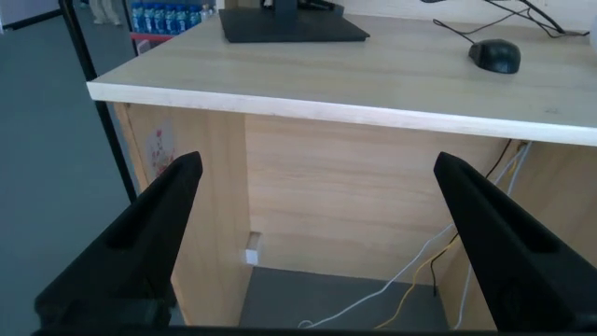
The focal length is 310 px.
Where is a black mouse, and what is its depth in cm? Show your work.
Position in the image: (494, 54)
Edges: (495, 39), (495, 71)
Apparent size = 71 - 39 = 32 px
Real size: about 4.2 cm
Distance from the camera = focal length * real size / apparent size = 310 * 4.2 / 32 = 40.7 cm
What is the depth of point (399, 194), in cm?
90.7
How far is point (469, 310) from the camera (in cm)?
92.9
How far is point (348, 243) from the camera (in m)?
1.060
